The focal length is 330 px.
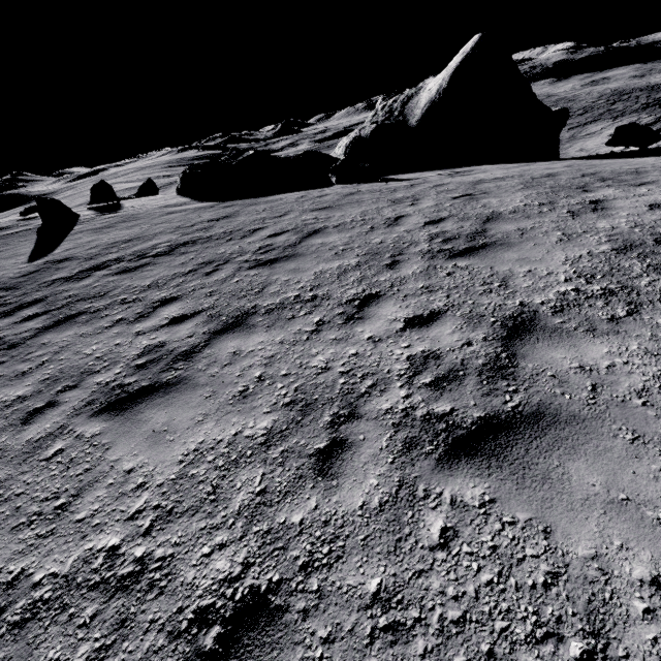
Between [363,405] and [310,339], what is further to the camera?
[310,339]

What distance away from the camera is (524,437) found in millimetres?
2805

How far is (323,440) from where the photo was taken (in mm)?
3164

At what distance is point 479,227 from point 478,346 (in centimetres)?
408

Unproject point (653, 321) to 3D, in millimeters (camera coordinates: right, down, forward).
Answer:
(3588, -98, 3674)

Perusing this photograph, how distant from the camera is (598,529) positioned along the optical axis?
2.17 meters

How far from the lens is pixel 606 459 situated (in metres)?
2.53

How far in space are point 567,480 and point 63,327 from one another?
816cm

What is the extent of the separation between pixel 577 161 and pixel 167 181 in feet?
268

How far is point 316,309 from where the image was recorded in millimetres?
5301

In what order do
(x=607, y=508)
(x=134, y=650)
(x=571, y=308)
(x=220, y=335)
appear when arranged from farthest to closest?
(x=220, y=335) → (x=571, y=308) → (x=607, y=508) → (x=134, y=650)

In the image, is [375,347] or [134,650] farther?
[375,347]

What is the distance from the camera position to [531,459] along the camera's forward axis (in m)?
2.64

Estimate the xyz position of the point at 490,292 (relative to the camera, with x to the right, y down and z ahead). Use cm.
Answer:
(230, -54, 476)

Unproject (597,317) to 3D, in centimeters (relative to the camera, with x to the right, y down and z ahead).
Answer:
(314, -15, 389)

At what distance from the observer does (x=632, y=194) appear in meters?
7.16

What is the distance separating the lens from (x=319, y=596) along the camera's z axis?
2.16m

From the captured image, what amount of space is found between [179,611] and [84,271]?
10040mm

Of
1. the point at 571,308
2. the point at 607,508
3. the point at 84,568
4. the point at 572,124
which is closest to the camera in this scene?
the point at 607,508

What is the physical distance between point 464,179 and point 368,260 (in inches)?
284

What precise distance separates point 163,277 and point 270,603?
736cm

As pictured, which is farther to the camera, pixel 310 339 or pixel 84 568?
pixel 310 339

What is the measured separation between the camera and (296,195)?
13.4 meters
